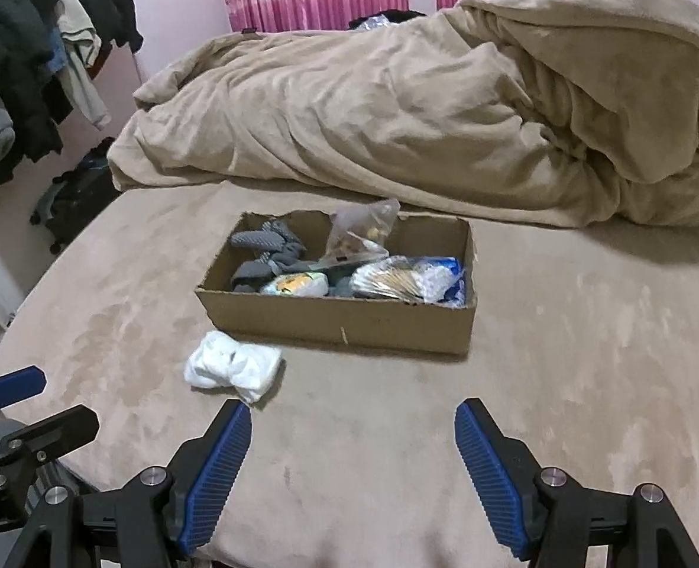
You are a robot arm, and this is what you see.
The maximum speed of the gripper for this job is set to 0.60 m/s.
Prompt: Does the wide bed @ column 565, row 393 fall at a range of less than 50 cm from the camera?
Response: yep

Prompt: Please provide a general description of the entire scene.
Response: The photo shows a bed with a beige surface, on which an open cardboard box holds grey fabric items and several plastic-wrapped objects. A bundled white cloth item lies beside the box, and a rumpled tan blanket is heaped behind it. Black gripper fingers with blue pads are visible in the foreground, while clothes hang at the upper left and a pink curtain appears in the background.

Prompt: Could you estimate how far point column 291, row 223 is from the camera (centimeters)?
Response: 40.0 cm from the camera.

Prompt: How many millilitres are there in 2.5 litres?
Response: 2,500 millilitres

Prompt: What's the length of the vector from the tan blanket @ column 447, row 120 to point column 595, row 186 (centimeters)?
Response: About 23.8 cm.

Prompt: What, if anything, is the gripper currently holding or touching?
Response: The gripper is open and is not holding anything.

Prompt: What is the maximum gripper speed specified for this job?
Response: 0.60 m/s

